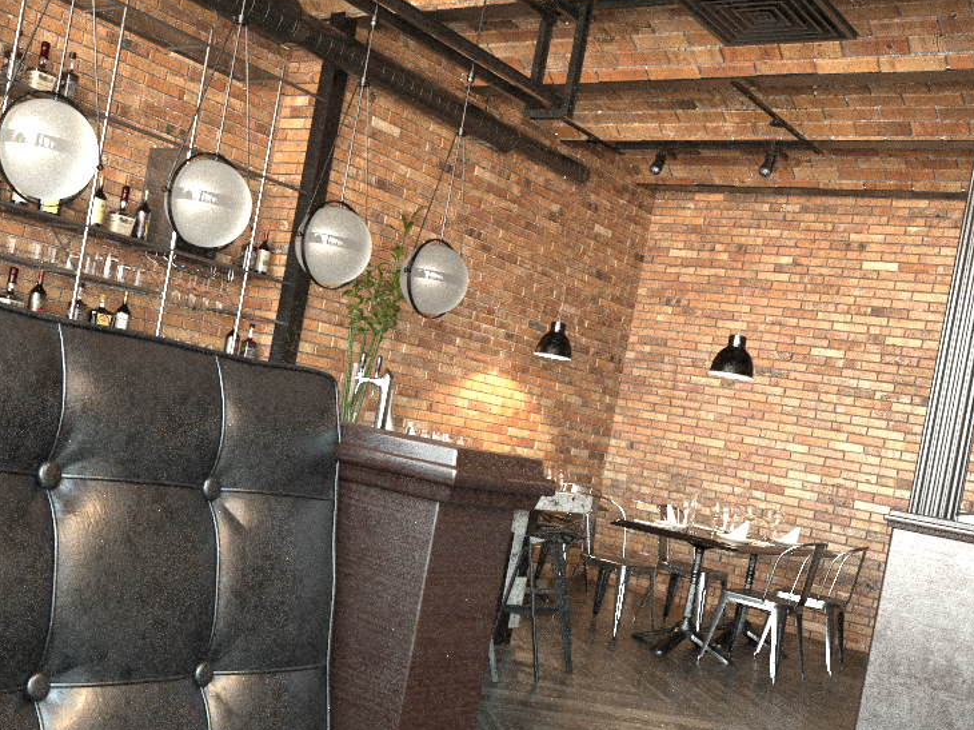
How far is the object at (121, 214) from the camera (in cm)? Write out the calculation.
Opposite edges: (127, 184), (119, 234)
Physical span ≈ 27.7 cm
Span in pixels = sqrt((127 - 119)^2 + (234 - 184)^2) = 51 px
Focal length ≈ 1180 px
Depth = focal length * physical span / span in pixels = 1180 * 27.7 / 51 = 640.9 cm
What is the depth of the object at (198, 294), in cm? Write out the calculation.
Opposite edges: (199, 277), (198, 310)
Physical span ≈ 19.8 cm
Span in pixels = sqrt((199 - 198)^2 + (310 - 277)^2) = 33 px
Depth = focal length * physical span / span in pixels = 1180 * 19.8 / 33 = 708.0 cm
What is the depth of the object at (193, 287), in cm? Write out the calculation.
Opposite edges: (192, 274), (193, 309)
Physical span ≈ 20.0 cm
Span in pixels = sqrt((193 - 192)^2 + (309 - 274)^2) = 35 px
Depth = focal length * physical span / span in pixels = 1180 * 20.0 / 35 = 674.3 cm
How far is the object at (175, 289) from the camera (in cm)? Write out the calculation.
Opposite edges: (183, 271), (169, 307)
Physical span ≈ 22.7 cm
Span in pixels = sqrt((183 - 169)^2 + (307 - 271)^2) = 39 px
Depth = focal length * physical span / span in pixels = 1180 * 22.7 / 39 = 686.8 cm
